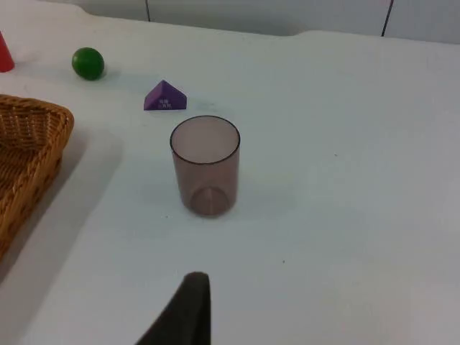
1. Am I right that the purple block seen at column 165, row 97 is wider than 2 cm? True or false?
True.
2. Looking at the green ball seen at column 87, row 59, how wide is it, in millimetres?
43 mm.
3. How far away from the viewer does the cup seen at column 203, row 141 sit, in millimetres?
467 mm.
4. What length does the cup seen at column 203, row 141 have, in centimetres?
11 cm.
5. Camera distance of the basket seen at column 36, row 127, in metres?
0.54 m.
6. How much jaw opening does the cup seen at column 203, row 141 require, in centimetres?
6 cm.
